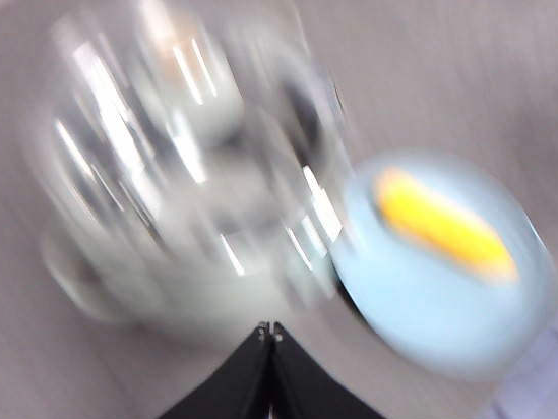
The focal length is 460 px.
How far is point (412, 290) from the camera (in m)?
0.444
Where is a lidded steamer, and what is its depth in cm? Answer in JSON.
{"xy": [182, 194], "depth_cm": 47.7}
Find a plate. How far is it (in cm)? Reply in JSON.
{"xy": [425, 306], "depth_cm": 43.5}
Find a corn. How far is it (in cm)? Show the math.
Location: (444, 227)
Edge pixels: (376, 187), (516, 273)
Size in the image = √((516 − 376)² + (273 − 187)²) = 164 px
Physical size ≈ 16.0 cm
Distance = focal length × physical size / size in the image = 460 × 16.0 / 164 = 44.9 cm
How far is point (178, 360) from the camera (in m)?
0.424
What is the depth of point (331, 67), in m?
0.608
